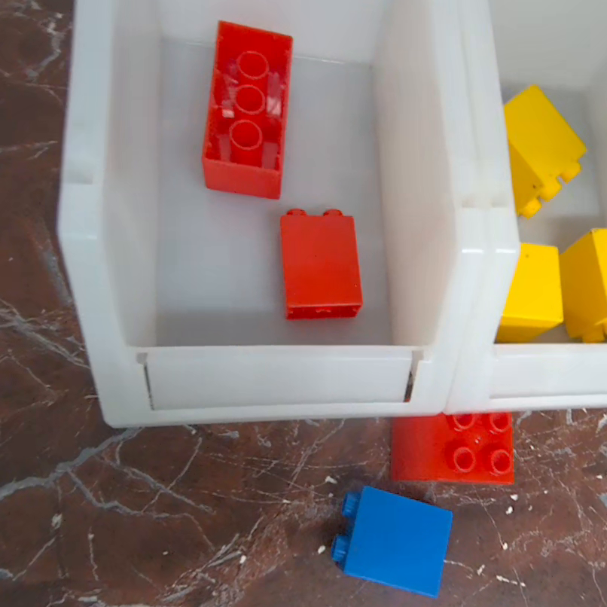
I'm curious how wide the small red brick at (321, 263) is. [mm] 32 mm
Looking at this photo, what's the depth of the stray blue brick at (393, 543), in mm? 197 mm
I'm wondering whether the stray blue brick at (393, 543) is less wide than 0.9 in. no
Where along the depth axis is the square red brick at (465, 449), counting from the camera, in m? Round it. 0.20 m
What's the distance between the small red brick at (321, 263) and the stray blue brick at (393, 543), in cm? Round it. 11 cm
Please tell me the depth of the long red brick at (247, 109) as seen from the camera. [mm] 220 mm
